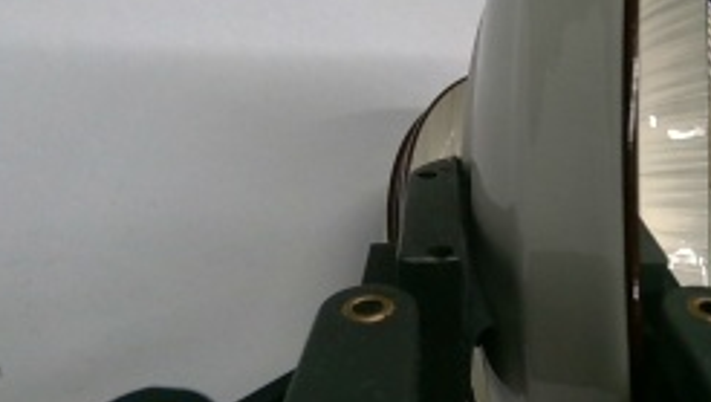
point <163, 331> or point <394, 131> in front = point <163, 331>
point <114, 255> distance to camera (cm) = 16.9
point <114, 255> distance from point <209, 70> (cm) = 7.8
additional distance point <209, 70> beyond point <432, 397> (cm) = 14.1
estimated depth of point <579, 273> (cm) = 6.8
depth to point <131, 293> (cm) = 16.5
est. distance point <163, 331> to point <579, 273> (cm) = 12.2
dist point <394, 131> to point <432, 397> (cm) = 17.6
